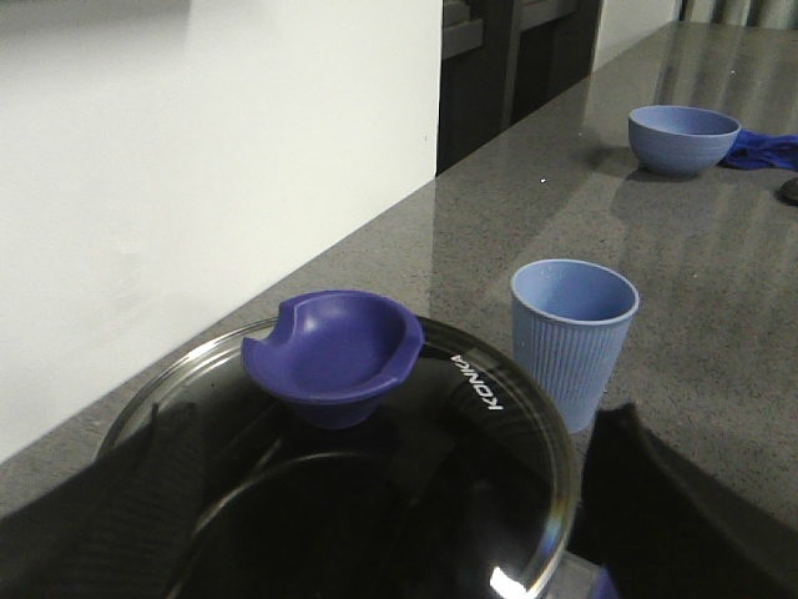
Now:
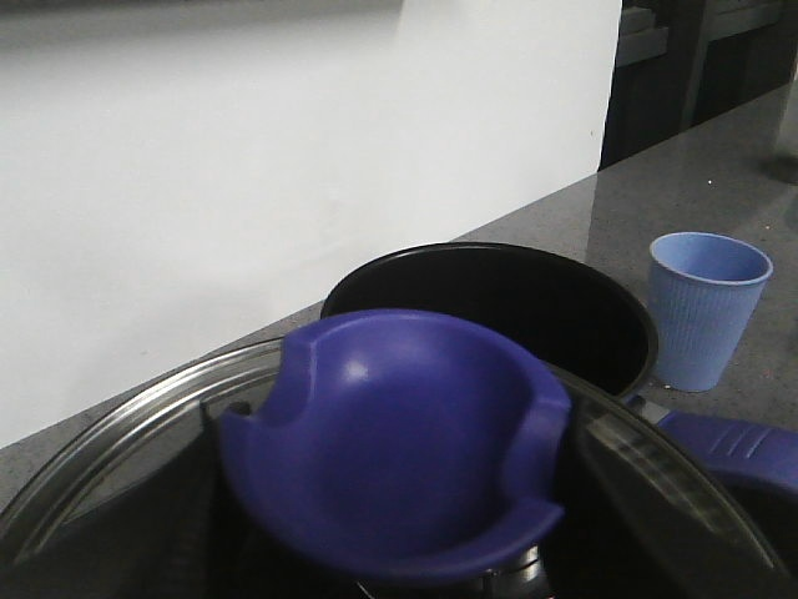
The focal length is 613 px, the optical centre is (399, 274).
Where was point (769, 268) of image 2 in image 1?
[636, 300]
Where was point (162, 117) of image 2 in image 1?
out of view
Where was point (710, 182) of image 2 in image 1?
[543, 181]
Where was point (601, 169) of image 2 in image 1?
[438, 174]
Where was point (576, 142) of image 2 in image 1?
[411, 150]
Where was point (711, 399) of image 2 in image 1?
[585, 438]
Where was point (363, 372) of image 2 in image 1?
moved
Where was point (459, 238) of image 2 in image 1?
[296, 275]
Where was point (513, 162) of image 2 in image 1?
[346, 180]
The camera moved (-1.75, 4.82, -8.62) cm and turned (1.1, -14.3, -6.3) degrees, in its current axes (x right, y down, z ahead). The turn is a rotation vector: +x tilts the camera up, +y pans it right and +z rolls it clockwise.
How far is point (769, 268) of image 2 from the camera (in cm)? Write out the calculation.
Same point in image 1: (636, 300)
Lens distortion: small
Without the rotation = (636, 300) rotated by (-1.1, 14.3, 6.3) degrees = (830, 355)
Shift in y = 355 - 268 = 87 px
Pixels from centre = 355 - 274 = 81 px
Depth = (focal length × move down - pixels from centre × move ahead) / shift = (613 × 4.82 - 81 × (-8.62)) / 87 = (2954.66 - (-698.22)) / 87 = 3652.88 / 87 = 42.0 cm
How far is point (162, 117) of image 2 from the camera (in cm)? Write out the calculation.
Same point in image 1: out of view, so can't triangulate
Depth ≈ 42.7 cm
